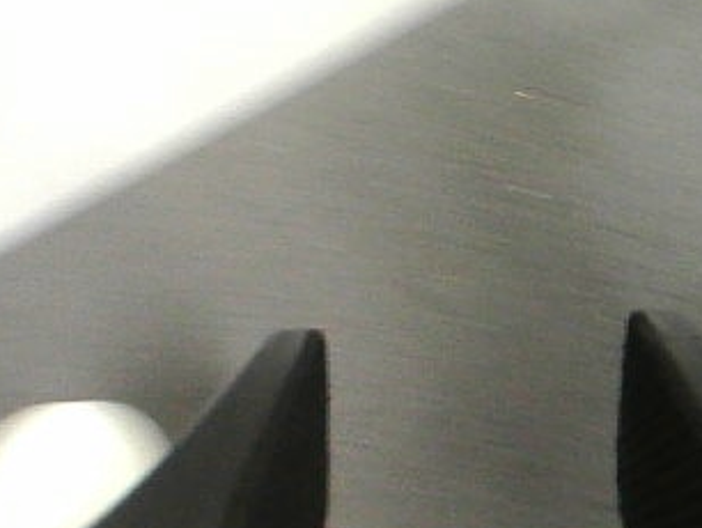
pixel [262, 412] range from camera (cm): 9.9
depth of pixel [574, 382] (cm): 51.7
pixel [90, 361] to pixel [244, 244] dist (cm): 10.1
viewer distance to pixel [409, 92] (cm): 63.5
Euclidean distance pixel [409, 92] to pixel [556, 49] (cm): 8.7
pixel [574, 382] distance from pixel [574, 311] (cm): 3.5
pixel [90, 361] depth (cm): 64.3
